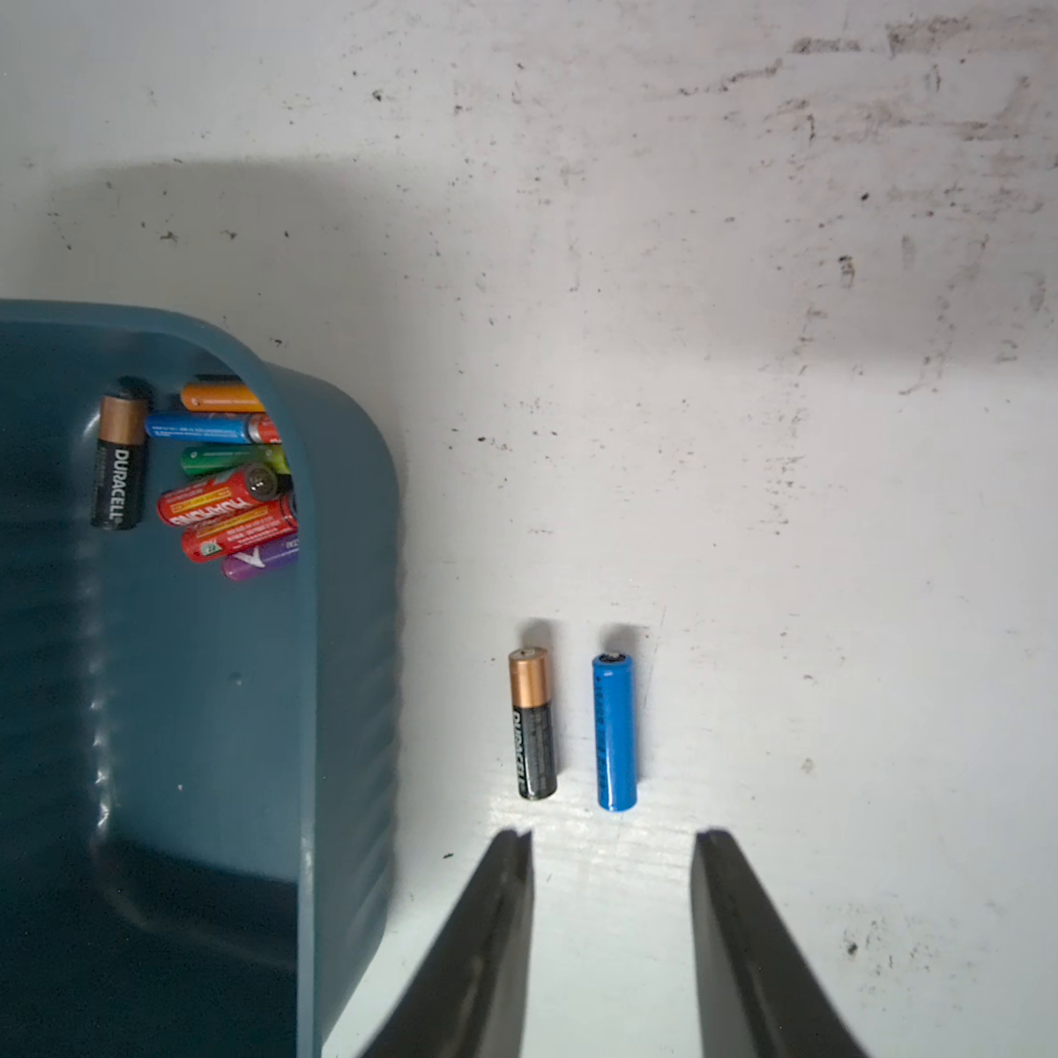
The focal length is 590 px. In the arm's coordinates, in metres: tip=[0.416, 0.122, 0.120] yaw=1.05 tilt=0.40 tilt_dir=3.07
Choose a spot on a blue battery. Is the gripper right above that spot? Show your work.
Blue battery: at (613, 733)
Where the gripper would land: (657, 651)
Offset right in the image ≈ -0.012 m
Offset up in the image ≈ -0.023 m
Image right, in the arm's axes = (cos(yaw), sin(yaw)) = (cos(1.05), sin(1.05)) = (0.498, 0.867)
Image up, in the arm's axes = (-sin(yaw), cos(yaw)) = (-0.867, 0.498)
Move = offset right * image right + offset up * image up = -0.012 * (0.498, 0.867) + (-0.023) * (-0.867, 0.498) = (0.014, -0.022) m
Target = tip + move = (0.416, 0.122) + (0.014, -0.022) = (0.430, 0.100) m
Length of the move = sqrt(0.014^2 + (-0.022)^2) = 0.026 m
Lined up (within 0.02 m)? 0.026 >= 0.02, so no
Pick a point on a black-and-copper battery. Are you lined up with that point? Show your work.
Black-and-copper battery: at (531, 723)
Where the gripper would land: (657, 651)
Offset right in the image ≈ -0.041 m
Offset up in the image ≈ -0.023 m
Image right, in the arm's axes = (cos(yaw), sin(yaw)) = (cos(1.05), sin(1.05)) = (0.498, 0.867)
Image up, in the arm's axes = (-sin(yaw), cos(yaw)) = (-0.867, 0.498)
Move = offset right * image right + offset up * image up = -0.041 * (0.498, 0.867) + (-0.023) * (-0.867, 0.498) = (0.000, -0.047) m
Target = tip + move = (0.416, 0.122) + (0.000, -0.047) = (0.416, 0.075) m
Length of the move = sqrt(0.000^2 + (-0.047)^2) = 0.047 m
Lined up (within 0.02 m)? 0.047 >= 0.02, so no
